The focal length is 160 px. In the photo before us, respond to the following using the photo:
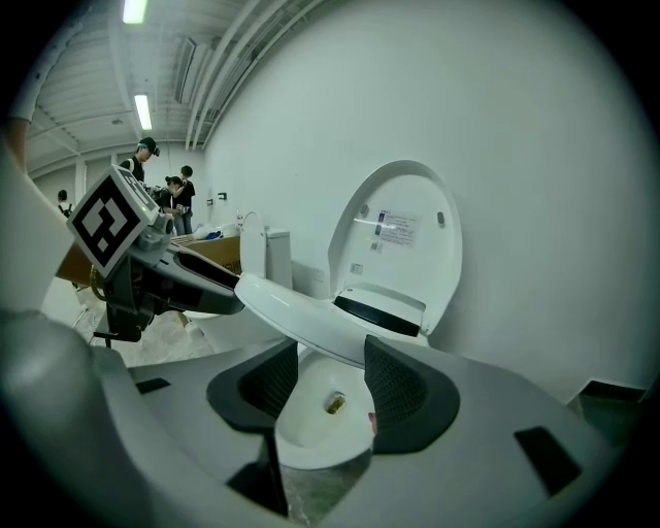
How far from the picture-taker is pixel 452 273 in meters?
0.370

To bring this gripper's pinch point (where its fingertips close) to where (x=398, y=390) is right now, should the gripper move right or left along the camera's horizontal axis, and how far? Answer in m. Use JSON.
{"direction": "right", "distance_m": 0.045}

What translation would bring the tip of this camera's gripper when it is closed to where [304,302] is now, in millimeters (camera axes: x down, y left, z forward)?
(-21, 12, 12)

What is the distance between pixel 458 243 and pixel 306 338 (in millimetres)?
462

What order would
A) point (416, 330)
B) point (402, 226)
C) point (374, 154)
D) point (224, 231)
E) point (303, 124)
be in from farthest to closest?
point (224, 231), point (303, 124), point (374, 154), point (402, 226), point (416, 330)

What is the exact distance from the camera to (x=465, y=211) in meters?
0.409

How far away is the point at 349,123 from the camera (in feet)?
1.980

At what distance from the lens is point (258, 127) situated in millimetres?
1121

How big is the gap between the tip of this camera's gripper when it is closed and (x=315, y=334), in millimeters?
3

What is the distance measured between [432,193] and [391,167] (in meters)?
0.167

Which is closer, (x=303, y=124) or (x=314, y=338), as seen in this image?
(x=314, y=338)

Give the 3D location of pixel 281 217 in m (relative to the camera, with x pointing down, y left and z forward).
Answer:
(-0.328, 0.352, 1.088)

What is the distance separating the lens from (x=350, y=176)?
2.196ft

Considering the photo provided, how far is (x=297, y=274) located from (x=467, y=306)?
0.984 meters

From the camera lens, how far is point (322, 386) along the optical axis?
51.6cm

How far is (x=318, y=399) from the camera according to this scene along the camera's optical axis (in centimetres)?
48.8

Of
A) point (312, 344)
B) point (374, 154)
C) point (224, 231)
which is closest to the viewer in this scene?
point (312, 344)

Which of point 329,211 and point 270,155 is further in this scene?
point 270,155

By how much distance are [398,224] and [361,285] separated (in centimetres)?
25.8

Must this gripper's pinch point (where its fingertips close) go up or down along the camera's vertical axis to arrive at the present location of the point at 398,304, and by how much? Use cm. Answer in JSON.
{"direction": "down", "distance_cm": 9.5}

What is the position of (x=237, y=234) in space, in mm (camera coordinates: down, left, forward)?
(-207, 694, 1074)

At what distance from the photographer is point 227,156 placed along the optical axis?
173.0cm

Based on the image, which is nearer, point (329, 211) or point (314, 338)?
point (314, 338)

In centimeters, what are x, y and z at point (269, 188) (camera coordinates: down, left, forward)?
(-58.3, 47.1, 112.1)

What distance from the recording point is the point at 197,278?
0.125 m

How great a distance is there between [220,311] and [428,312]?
0.532 m

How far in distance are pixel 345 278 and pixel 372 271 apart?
0.113m
